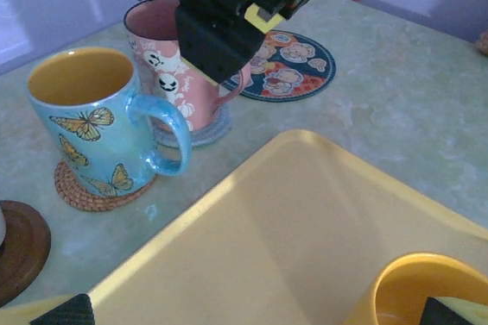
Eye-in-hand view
dist the grey coaster seen at [208, 134] to the tray seen at [232, 303]?
0.20 m
Please report the distance between the lens and the tray.
0.28 m
Estimate how far the butterfly mug seen at [104, 121] lies from the round patterned coaster seen at [292, 67] in the physical scene.
0.31 m
Which has more distance from the camera: the grey coaster seen at [208, 134] or the round patterned coaster seen at [292, 67]?
the round patterned coaster
